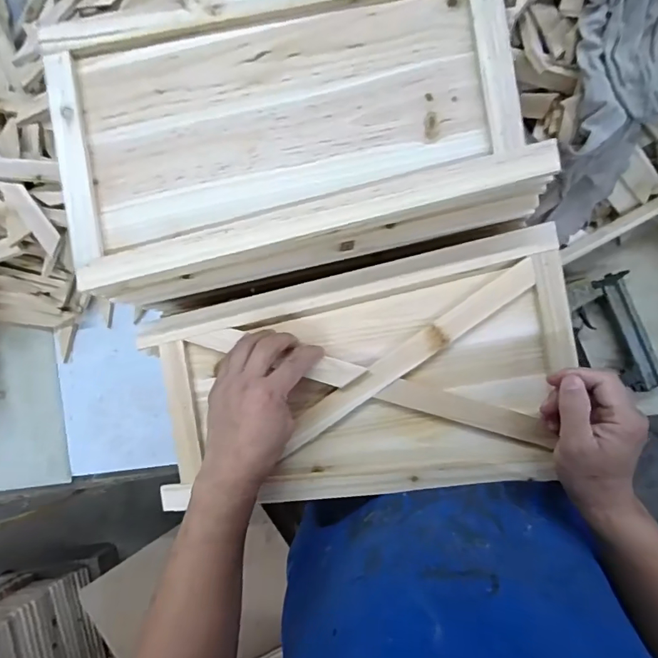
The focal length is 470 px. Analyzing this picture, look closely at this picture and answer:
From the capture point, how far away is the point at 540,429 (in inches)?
17.75

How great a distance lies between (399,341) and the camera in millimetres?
489

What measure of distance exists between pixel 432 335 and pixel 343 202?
0.157m

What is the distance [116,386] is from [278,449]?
0.462m

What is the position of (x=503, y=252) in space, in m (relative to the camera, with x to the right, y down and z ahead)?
(0.178, -0.074, 0.486)

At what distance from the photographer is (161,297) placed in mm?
543

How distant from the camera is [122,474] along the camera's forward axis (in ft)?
2.553

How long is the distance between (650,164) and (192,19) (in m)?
0.583

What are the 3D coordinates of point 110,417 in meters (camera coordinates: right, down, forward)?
(-0.362, 0.151, 0.776)

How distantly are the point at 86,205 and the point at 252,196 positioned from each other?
164 mm

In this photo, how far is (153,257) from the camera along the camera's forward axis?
0.466 metres

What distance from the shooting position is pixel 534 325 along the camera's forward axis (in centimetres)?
47.2

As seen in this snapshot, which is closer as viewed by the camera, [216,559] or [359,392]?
[216,559]

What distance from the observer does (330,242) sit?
48.5cm

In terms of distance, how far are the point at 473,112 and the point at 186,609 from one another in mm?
498

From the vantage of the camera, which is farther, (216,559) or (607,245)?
(607,245)

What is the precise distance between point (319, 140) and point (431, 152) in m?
0.103

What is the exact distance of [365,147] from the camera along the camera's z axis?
1.482ft

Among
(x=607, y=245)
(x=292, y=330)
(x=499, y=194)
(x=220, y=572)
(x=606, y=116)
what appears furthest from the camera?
(x=607, y=245)

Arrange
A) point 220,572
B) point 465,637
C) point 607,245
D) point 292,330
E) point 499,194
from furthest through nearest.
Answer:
point 607,245
point 292,330
point 499,194
point 220,572
point 465,637

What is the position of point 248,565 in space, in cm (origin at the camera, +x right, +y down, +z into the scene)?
(-17.0, 50.7, 95.2)

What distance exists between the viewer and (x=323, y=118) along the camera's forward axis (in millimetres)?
461
